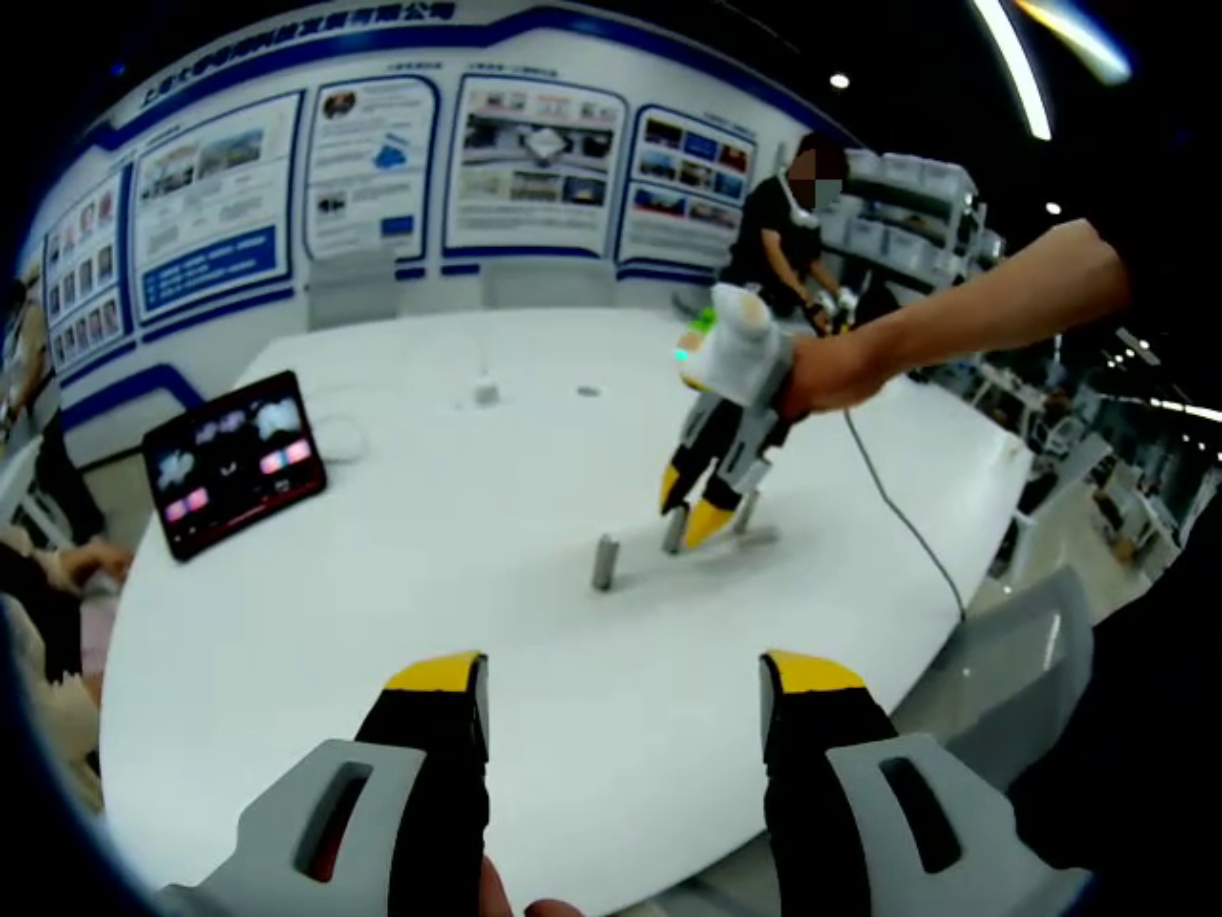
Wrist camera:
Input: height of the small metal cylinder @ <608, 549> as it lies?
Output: 5.3 centimeters
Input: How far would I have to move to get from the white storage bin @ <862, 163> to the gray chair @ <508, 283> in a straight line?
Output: 248.9 centimeters
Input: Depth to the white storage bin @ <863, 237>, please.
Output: 198.7 centimeters
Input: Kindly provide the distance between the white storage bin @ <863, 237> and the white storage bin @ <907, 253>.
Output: 35.3 centimeters
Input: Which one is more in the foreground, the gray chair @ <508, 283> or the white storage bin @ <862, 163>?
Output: the gray chair
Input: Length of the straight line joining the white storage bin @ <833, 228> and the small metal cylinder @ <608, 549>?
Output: 295.4 centimeters
